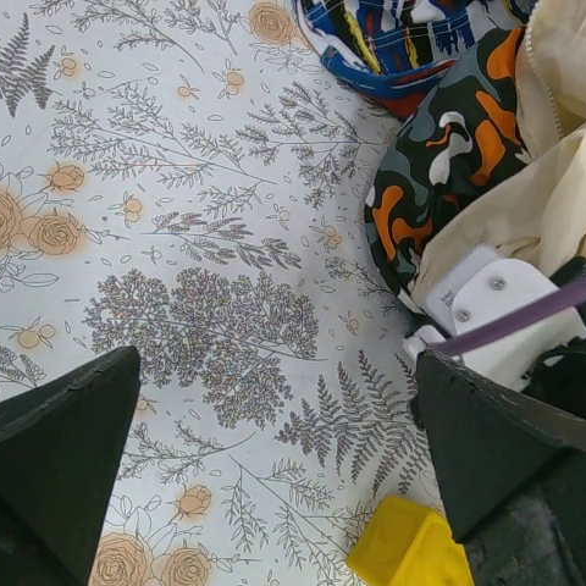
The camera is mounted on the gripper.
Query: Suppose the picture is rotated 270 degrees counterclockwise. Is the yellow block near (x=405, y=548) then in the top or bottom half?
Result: bottom
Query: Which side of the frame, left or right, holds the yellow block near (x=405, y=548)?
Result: right
